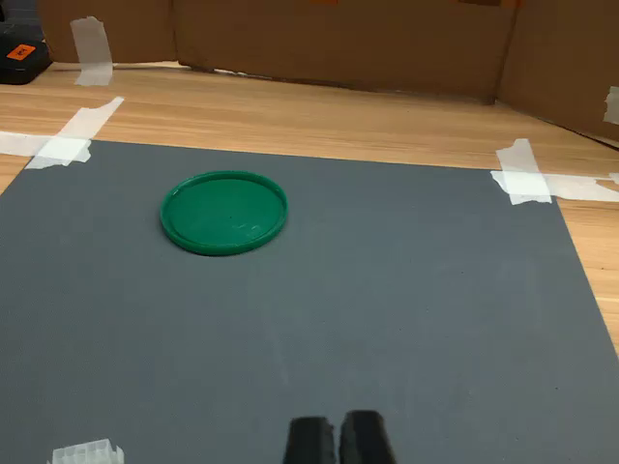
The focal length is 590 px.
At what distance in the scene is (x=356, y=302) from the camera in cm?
35.5

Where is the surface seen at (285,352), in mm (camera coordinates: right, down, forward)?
(-13, 67, 324)

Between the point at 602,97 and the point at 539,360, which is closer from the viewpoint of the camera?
the point at 539,360

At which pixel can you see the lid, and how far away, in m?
[223,212], 0.415 m

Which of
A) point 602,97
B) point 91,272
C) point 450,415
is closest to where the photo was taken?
point 450,415

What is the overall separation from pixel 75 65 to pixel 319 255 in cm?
36.8

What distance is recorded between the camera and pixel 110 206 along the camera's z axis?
1.380ft

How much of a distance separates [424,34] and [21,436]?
0.44m

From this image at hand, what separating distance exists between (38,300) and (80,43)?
33.0cm

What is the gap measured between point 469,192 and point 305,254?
14.4cm

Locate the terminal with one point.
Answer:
[88,452]

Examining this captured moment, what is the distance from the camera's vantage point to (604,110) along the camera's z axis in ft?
1.61

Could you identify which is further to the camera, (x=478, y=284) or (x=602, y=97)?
(x=602, y=97)

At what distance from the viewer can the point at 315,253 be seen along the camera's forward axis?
1.270 feet

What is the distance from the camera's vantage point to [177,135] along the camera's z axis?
0.50 meters

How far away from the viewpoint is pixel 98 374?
1.017 ft

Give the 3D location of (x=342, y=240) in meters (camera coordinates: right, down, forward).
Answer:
(0.022, 0.006, 0.398)

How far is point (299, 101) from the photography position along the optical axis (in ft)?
1.82

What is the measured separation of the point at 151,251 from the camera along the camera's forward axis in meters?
0.39
